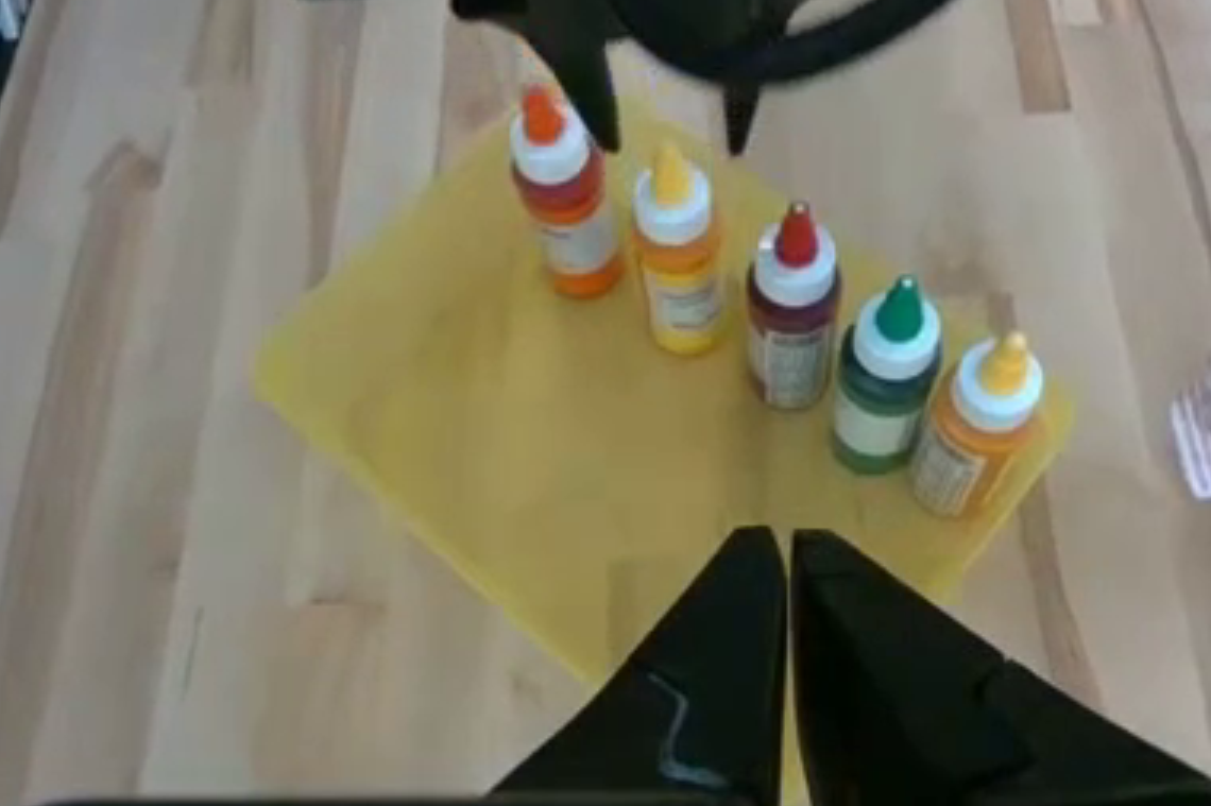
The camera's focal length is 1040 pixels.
> I need the width of the small food coloring bottle at pixel (x=556, y=157). Answer in centimetres. Digits only.
3.0
> For a 1 cm opening, is the cap at pixel (x=893, y=336) narrow enough?
No.
